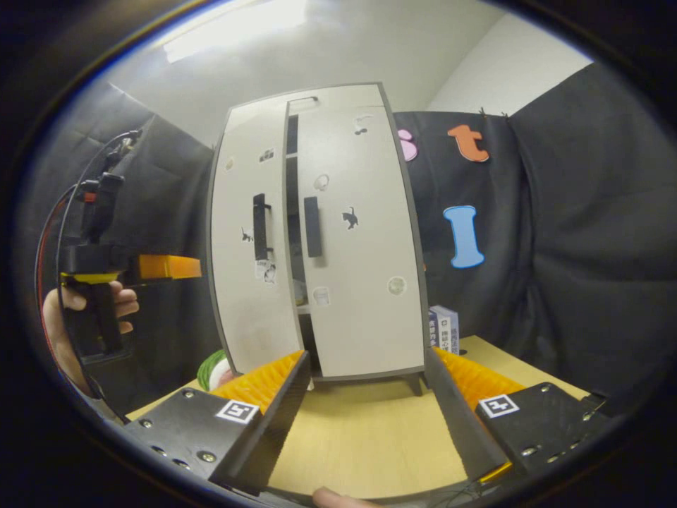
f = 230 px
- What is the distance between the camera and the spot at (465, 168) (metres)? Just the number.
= 0.895
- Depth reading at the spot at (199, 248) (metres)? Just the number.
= 1.134
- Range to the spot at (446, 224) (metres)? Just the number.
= 0.915
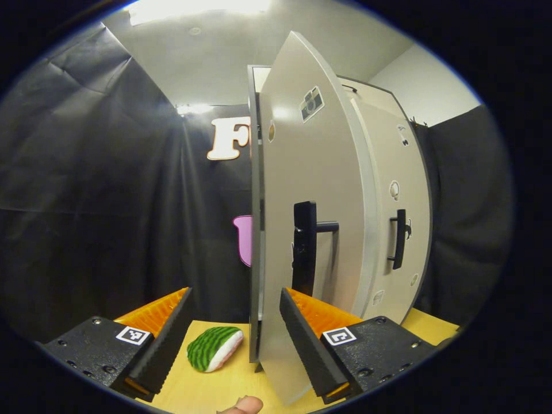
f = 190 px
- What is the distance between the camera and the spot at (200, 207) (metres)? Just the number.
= 0.857
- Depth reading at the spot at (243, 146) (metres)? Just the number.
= 0.867
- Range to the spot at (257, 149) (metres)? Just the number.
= 0.353
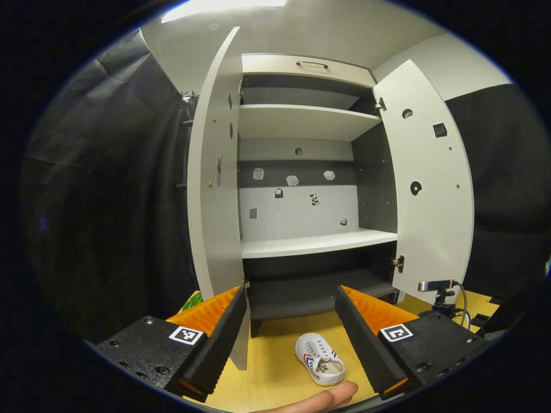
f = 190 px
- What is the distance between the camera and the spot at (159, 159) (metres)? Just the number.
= 0.748
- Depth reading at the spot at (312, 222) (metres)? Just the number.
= 0.700
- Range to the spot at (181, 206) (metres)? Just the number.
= 0.945
